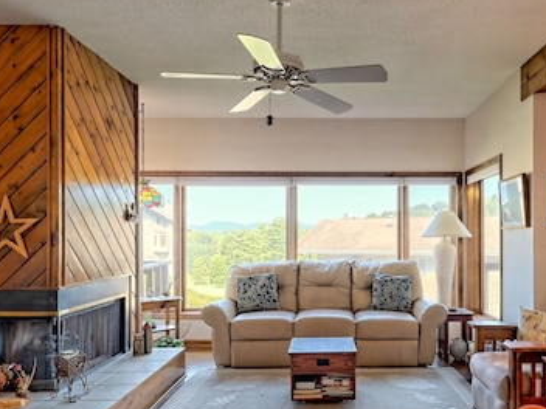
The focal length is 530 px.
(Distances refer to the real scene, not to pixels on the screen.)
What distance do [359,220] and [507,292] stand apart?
2.19 meters

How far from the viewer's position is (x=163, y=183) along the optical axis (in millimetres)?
6543

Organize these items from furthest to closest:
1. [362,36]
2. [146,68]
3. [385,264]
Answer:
[385,264], [146,68], [362,36]

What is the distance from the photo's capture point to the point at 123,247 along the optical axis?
475cm

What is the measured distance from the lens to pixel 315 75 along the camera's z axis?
9.84ft

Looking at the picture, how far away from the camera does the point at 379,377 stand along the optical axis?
4.50m

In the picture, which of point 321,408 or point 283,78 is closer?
point 283,78

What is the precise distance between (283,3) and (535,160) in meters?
2.30

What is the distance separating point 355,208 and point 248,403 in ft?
9.97

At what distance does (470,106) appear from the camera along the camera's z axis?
18.0ft

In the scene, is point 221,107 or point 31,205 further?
point 221,107

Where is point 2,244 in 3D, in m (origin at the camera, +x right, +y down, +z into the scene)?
(-1.76, 0.27, 3.73)

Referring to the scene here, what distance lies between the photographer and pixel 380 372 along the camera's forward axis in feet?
15.3

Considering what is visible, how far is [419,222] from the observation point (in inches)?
245

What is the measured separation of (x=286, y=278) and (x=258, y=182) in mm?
1302

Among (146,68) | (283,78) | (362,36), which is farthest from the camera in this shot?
(146,68)

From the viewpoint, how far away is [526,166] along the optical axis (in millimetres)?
4068

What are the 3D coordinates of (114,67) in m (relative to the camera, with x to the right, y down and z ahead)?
(-1.28, -1.13, 4.60)

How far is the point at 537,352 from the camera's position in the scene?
279 centimetres

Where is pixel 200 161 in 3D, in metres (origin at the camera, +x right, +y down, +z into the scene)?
(-0.83, -0.50, 6.43)

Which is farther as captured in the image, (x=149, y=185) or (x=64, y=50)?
(x=149, y=185)

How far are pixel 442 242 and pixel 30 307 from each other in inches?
150

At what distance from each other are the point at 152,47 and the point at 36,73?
31.4 inches
